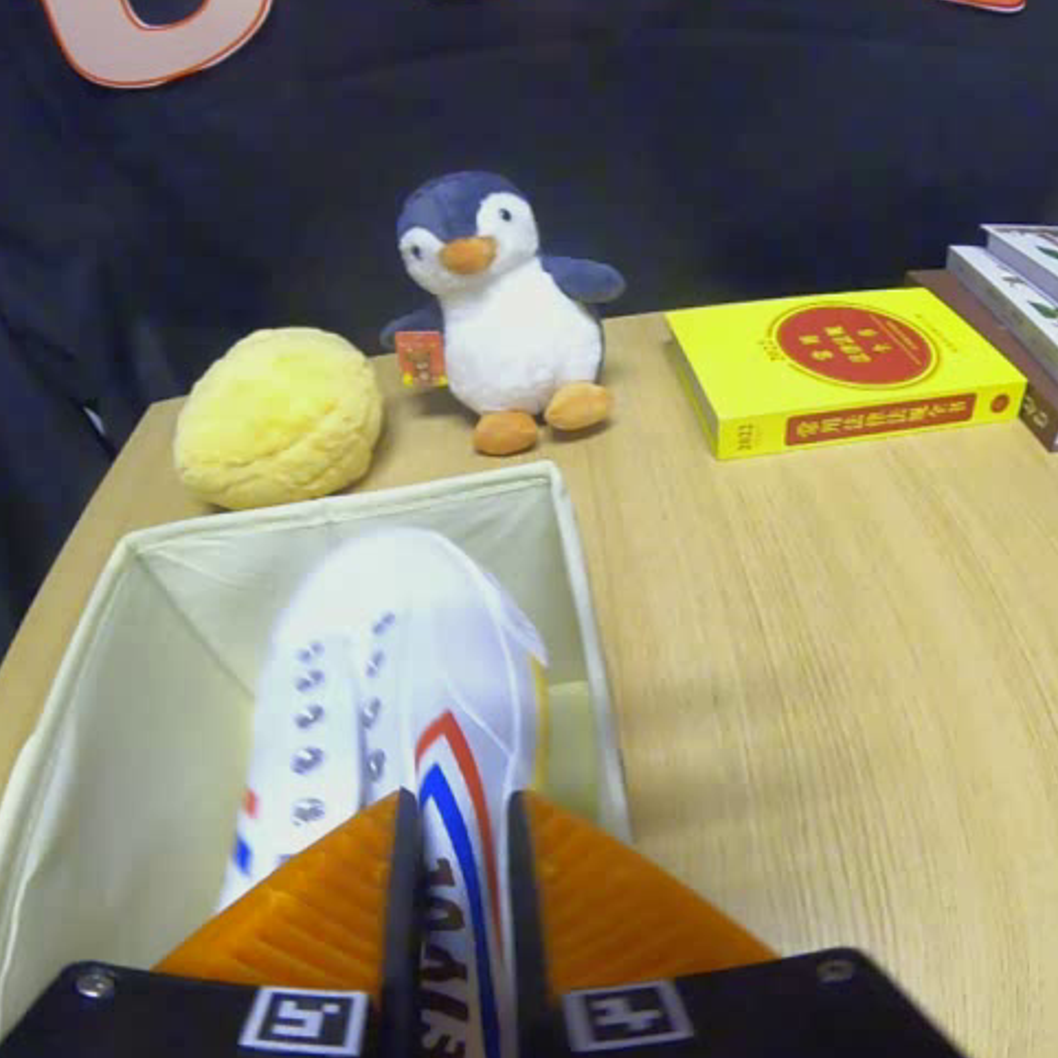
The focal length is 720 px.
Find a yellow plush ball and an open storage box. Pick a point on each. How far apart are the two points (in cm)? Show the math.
Yellow plush ball: at (279, 413), depth ≈ 49.0 cm
Open storage box: at (80, 729), depth ≈ 22.9 cm
Gap in the image plane ≈ 17.2 cm
Depth gap = 49.0 - 22.9 = 26.1 cm
Straight-line distance = √(gap in the image plane² + depth gap²) = √(17.2² + 26.1²) = 31.3 cm
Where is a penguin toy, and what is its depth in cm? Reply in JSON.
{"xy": [503, 310], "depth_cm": 50.4}
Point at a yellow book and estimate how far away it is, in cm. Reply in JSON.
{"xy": [846, 369], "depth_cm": 47.7}
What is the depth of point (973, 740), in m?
0.27
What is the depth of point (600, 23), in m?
0.53
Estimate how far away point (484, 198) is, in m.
0.46
